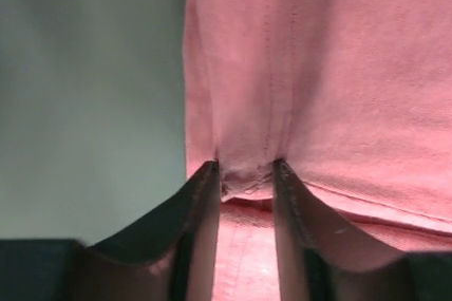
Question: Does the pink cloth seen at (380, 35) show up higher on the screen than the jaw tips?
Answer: yes

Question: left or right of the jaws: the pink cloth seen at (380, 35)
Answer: right

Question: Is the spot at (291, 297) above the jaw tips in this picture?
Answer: no

